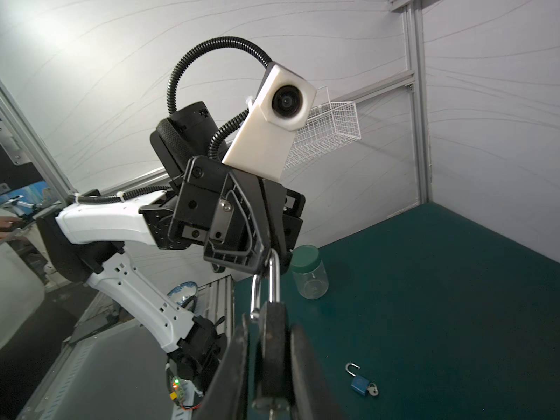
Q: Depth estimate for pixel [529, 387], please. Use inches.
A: 14.8 in
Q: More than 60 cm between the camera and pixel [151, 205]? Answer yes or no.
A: no
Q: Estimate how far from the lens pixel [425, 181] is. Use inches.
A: 32.1 in
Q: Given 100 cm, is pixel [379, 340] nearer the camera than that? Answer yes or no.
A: yes
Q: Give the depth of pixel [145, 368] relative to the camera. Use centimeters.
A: 60.3 cm
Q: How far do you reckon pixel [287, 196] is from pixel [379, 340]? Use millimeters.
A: 434 mm
